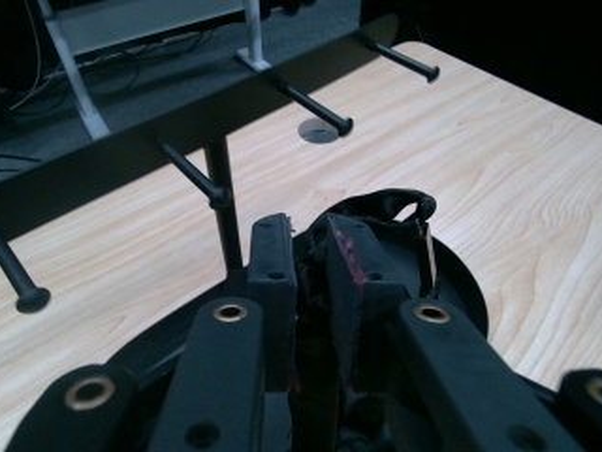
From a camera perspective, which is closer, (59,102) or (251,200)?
(251,200)

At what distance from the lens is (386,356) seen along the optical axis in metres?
0.08

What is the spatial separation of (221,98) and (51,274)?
262 mm

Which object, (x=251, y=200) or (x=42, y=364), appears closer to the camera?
(x=42, y=364)

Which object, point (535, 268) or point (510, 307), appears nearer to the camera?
point (510, 307)

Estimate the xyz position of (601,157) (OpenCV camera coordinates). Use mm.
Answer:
(307, -70, 443)

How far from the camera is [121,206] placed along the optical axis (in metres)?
0.39

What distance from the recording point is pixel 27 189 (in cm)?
12.8

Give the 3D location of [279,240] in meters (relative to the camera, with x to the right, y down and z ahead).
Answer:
(-0.005, 0.003, 0.095)

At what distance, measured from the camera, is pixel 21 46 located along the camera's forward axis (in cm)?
146.7

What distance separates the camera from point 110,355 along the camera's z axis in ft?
0.95

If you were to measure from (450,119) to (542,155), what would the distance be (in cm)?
10.1

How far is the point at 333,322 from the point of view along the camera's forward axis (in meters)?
0.09

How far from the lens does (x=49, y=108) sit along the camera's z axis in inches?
61.80

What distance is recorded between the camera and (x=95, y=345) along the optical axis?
293 mm

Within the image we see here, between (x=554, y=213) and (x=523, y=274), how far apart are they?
0.08m

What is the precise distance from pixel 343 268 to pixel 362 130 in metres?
0.40

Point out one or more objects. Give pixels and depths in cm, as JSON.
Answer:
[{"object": "bar", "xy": [151, 142], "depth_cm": 15.3}]
